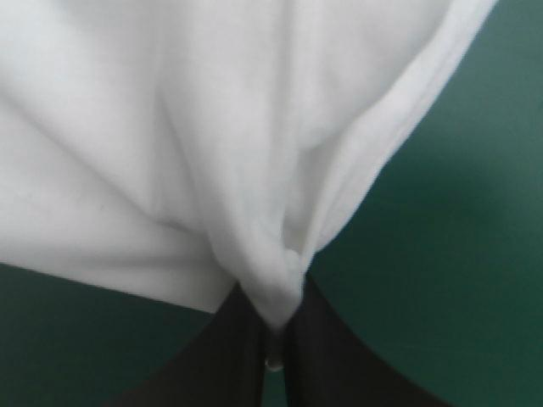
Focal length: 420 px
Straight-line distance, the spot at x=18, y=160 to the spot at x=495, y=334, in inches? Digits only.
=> 5.5
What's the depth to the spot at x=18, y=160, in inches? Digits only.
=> 4.4
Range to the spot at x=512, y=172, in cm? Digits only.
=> 10.0
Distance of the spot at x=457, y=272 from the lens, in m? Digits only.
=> 0.113
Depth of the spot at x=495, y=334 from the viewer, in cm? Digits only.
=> 12.1
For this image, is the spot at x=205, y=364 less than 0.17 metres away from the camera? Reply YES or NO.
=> YES
